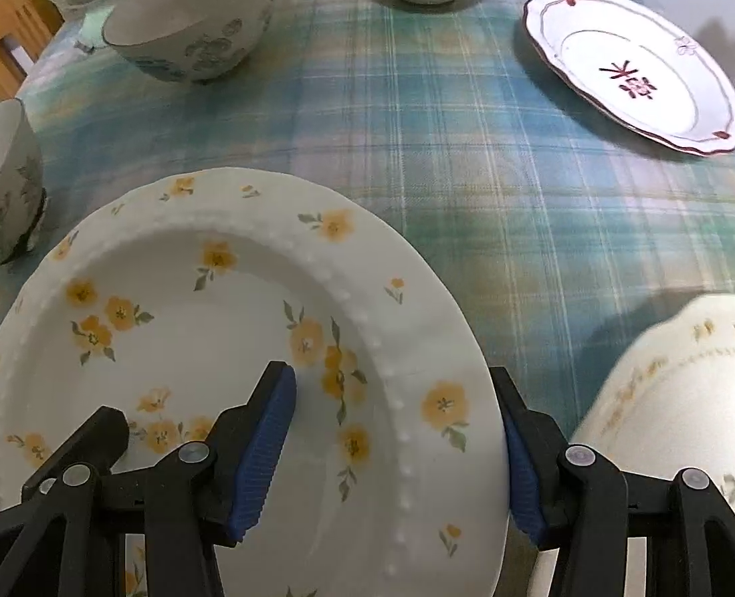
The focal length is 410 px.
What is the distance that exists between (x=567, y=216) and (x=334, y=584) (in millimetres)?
191

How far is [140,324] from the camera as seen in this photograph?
141 mm

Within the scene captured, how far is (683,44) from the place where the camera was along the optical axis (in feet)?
0.672

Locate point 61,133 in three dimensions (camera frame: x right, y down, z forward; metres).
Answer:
(-0.250, -0.127, 0.246)

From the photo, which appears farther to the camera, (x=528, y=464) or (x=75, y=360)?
(x=75, y=360)

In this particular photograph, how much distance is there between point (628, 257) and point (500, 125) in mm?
103

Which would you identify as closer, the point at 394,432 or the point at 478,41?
the point at 394,432

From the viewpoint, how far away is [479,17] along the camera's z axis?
250mm

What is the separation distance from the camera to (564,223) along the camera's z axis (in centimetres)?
18.9

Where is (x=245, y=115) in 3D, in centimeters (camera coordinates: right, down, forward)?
(-7.6, -11.1, 22.7)

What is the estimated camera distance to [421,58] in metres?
0.235

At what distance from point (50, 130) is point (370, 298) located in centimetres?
33.5

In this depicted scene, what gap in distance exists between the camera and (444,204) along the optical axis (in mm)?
198

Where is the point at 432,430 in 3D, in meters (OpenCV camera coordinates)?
(0.015, 0.032, 0.094)

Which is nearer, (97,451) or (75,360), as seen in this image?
(97,451)

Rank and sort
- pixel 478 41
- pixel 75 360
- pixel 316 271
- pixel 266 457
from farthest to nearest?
pixel 478 41 → pixel 75 360 → pixel 316 271 → pixel 266 457

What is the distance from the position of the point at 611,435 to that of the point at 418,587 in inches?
3.87

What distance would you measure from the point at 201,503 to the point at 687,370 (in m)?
0.192

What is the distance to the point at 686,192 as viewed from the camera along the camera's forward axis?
0.190 metres

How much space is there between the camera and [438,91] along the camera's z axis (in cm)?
22.4

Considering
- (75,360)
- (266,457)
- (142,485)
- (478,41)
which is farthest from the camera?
(478,41)

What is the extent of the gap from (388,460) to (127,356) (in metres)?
0.107

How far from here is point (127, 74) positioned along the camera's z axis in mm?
260
